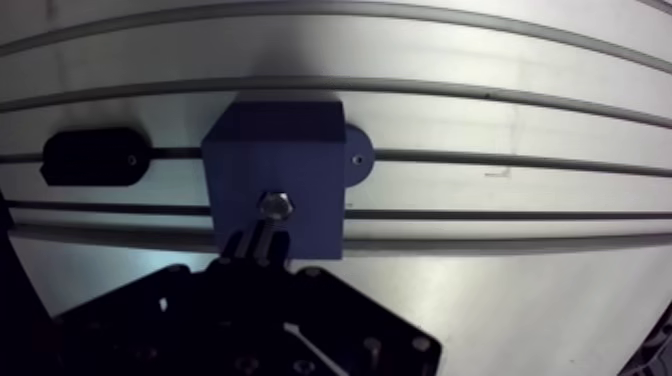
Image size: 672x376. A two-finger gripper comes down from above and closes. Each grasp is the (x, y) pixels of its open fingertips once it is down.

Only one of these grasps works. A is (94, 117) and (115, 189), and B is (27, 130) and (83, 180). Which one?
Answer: A

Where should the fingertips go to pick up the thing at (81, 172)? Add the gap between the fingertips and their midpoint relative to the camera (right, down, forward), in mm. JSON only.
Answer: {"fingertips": [[73, 105], [87, 200]], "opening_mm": 85, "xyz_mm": [-201, -34, 257]}

